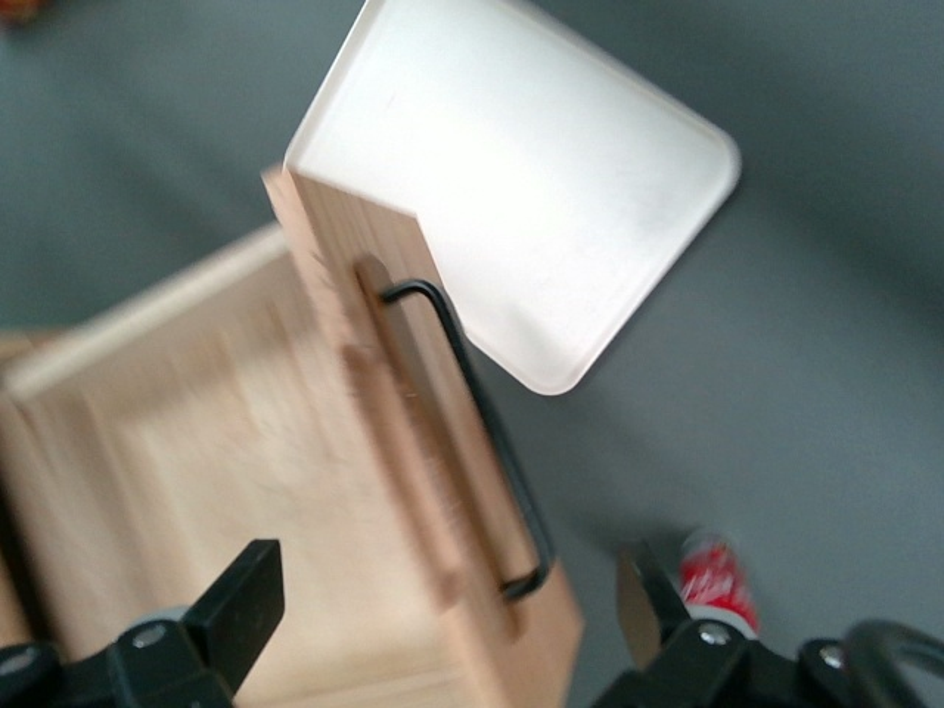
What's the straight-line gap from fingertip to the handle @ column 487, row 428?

12.8 centimetres

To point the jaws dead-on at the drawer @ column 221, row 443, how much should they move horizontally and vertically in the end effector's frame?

Left by 15.7 centimetres; down by 3.1 centimetres

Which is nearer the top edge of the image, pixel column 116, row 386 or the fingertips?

Pixel column 116, row 386

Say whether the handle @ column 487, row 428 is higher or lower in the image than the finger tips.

Higher

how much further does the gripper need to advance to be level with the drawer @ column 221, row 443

20.7 centimetres

